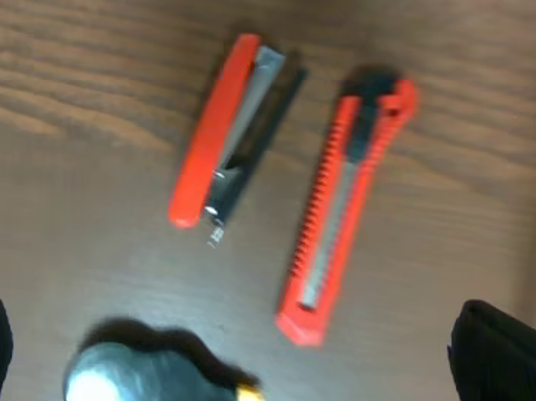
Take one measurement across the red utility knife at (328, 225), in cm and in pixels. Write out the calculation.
Actual span: about 14.5 cm
Endpoints: (286, 333), (389, 73)
Span in pixels = sqrt((389 - 286)^2 + (333 - 73)^2) = 280 px
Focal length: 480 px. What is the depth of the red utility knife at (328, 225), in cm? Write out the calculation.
Distance = focal length * actual span / span in pixels = 480 * 14.5 / 280 = 24.9 cm
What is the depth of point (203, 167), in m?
0.235
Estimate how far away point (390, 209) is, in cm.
25.6
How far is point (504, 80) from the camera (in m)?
0.261
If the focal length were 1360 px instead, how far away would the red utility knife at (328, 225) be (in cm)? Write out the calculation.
Distance = focal length * actual span / span in pixels = 1360 * 14.5 / 280 = 70.4 cm
